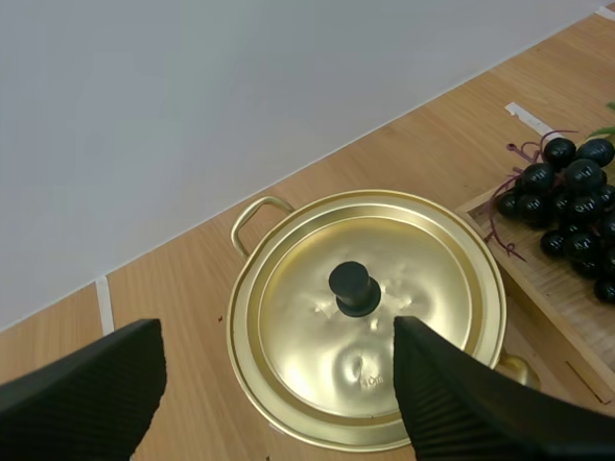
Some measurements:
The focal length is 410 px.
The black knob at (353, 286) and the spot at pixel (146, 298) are 9.8 inches apart.
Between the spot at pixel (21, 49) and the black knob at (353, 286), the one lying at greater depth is the spot at pixel (21, 49).
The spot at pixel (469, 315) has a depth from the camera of 9.0 inches.
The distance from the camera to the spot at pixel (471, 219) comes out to 12.3 inches.
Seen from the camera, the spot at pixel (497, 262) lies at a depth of 11.4 inches.
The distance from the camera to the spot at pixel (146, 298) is 15.5 inches.
